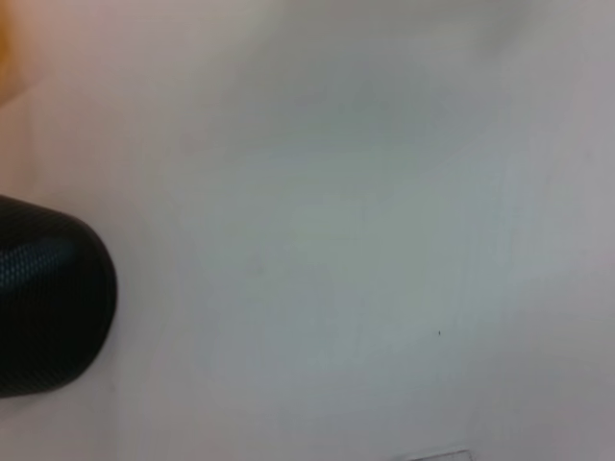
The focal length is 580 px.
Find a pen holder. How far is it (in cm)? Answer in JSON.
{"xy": [47, 308], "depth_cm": 20.5}
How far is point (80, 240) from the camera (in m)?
0.230
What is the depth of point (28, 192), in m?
0.263
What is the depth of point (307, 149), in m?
0.229
